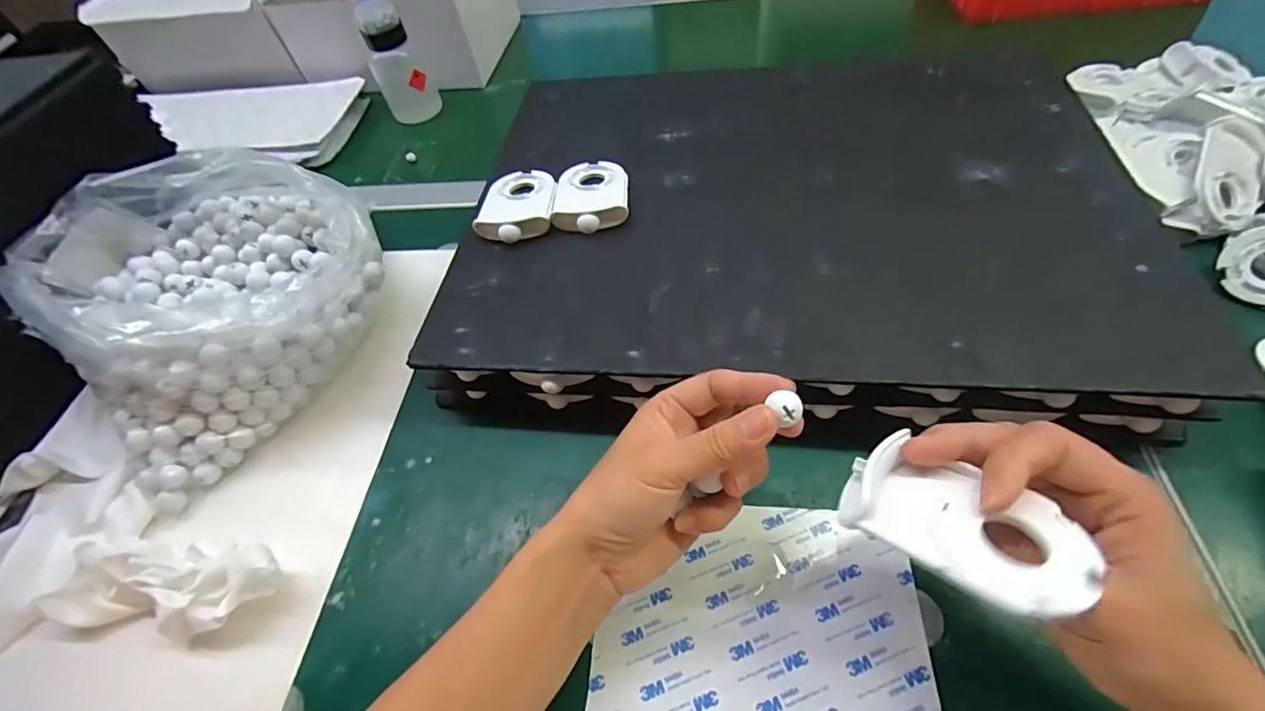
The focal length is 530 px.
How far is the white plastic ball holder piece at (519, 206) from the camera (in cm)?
42.7
